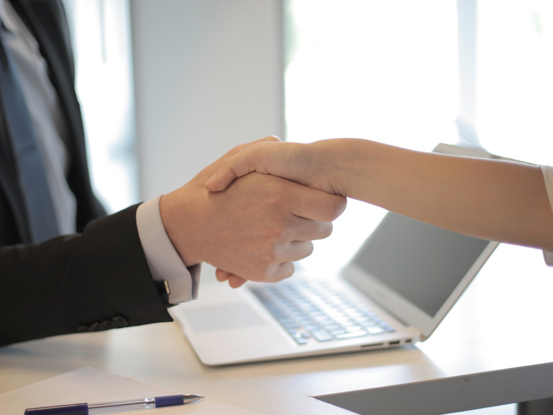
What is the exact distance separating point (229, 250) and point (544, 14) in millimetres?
2238

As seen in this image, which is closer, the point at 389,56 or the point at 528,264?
the point at 528,264

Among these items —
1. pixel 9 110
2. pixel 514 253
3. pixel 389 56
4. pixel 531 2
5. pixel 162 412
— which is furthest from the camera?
pixel 389 56

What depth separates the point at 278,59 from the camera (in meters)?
3.16

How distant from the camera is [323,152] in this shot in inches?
27.3

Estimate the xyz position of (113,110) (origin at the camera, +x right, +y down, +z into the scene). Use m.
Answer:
(-1.00, -0.60, 3.06)

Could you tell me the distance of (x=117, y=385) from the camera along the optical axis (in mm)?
599

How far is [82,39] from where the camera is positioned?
2998 mm

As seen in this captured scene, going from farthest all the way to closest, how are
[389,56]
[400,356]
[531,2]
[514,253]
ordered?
[389,56], [531,2], [514,253], [400,356]

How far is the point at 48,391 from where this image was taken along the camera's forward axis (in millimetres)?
588

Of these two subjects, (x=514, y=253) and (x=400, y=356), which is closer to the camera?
(x=400, y=356)

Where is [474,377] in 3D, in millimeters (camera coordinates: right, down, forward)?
(253, 217, 629)

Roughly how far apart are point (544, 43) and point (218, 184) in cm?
216

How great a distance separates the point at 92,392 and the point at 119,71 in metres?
2.77

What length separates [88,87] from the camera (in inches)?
119

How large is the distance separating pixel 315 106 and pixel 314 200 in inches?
102

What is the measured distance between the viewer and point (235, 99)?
3.14m

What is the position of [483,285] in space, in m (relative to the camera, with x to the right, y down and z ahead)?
(0.44, 0.17, 1.06)

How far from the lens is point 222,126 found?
3.16 metres

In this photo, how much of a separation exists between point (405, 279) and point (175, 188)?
2548mm

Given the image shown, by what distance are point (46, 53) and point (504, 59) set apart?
209 centimetres

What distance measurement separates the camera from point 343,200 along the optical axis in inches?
28.4

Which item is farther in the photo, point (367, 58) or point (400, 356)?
point (367, 58)
